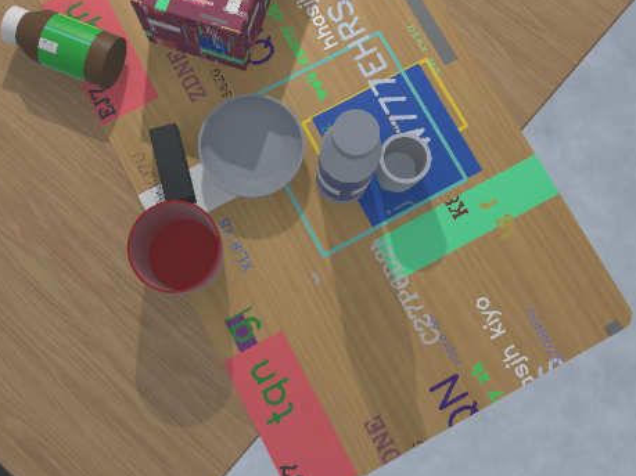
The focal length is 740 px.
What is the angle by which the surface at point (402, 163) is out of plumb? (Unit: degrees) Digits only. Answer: 89
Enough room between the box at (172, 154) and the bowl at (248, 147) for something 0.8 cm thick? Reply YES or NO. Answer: YES
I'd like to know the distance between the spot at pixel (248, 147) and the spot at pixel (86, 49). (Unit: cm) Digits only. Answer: 14.7
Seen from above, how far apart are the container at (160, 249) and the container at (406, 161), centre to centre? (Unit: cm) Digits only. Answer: 18.3
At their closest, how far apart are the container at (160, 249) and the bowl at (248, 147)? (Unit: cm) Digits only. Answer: 2.6
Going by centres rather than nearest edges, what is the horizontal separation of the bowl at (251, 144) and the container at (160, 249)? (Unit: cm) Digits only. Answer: 10.0
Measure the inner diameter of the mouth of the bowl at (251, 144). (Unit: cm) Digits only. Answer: 8.0
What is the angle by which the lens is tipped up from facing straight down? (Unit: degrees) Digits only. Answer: 8
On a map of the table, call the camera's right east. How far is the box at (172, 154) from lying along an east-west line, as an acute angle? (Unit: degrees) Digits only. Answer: 75
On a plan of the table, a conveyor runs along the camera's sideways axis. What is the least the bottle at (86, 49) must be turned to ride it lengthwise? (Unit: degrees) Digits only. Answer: 22
